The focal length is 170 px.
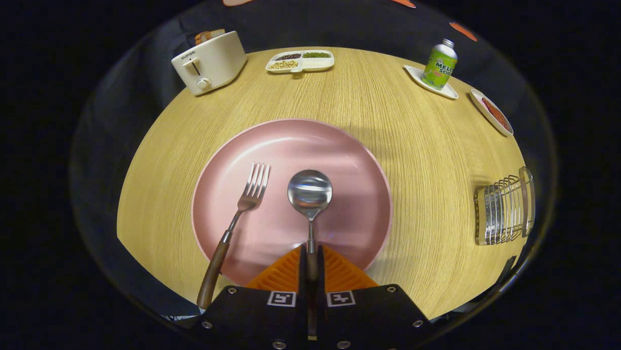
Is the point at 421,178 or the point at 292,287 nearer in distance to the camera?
the point at 292,287

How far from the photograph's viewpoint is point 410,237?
0.154 meters

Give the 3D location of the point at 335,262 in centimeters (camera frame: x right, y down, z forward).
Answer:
(1.9, 7.4, 10.6)

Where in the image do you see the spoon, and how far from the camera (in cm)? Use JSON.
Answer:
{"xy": [309, 193], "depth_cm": 15.8}

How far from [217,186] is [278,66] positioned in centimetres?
32.6

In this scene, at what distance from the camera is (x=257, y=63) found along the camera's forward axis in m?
0.350

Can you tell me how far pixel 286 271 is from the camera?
95 mm

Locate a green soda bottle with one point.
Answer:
[439,64]

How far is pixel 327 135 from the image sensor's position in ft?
0.627

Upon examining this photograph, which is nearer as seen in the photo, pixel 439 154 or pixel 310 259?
pixel 310 259

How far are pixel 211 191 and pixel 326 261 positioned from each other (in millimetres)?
154

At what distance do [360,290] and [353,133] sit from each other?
0.682ft

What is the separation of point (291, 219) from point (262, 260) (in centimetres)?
6.0

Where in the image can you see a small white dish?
[450,91]

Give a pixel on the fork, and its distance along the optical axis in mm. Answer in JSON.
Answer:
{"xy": [247, 199], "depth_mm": 171}

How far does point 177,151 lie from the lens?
0.756 feet

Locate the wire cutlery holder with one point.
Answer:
[504,210]

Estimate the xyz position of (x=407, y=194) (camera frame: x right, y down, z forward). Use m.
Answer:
(0.117, 0.027, 0.176)

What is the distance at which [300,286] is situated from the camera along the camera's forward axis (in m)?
0.076

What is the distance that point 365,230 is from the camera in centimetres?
15.3

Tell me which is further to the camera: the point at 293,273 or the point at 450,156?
the point at 450,156

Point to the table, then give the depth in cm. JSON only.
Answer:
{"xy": [415, 133], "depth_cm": 21.5}

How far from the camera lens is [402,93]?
0.854ft
